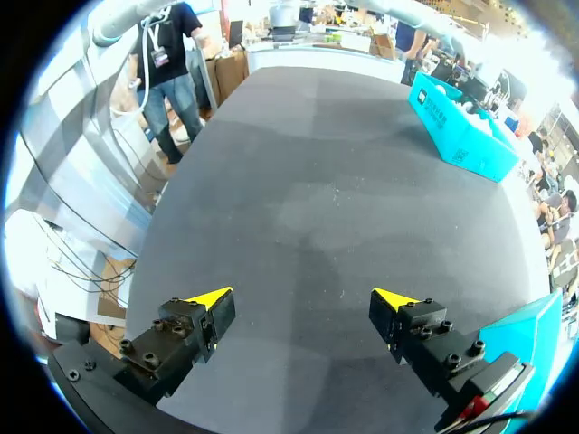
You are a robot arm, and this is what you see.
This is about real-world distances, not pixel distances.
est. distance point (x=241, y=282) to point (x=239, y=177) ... 19.0 centimeters
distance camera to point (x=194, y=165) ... 35.0 centimeters
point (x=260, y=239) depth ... 27.8 centimeters
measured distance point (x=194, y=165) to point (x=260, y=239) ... 23.6 centimeters
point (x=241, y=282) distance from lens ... 24.7 centimeters
